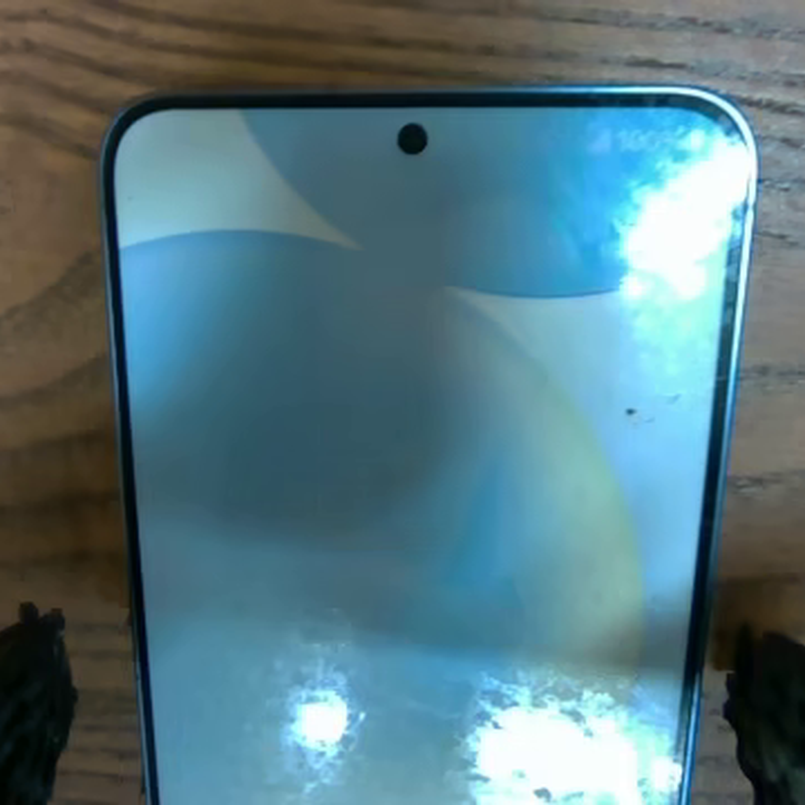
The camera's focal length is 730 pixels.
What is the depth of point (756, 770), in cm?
8.9
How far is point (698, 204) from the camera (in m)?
0.083
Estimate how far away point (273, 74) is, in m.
0.093
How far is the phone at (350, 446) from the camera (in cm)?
9.3
